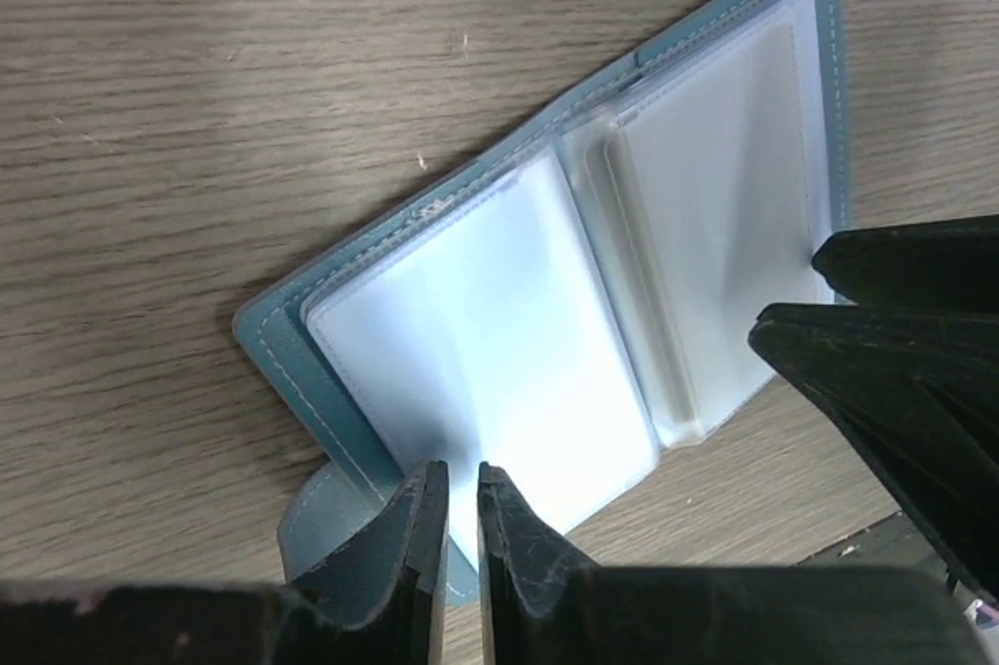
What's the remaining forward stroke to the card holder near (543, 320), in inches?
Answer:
Approx. 1.0 inches.
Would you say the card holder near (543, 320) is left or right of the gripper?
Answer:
The answer is right.
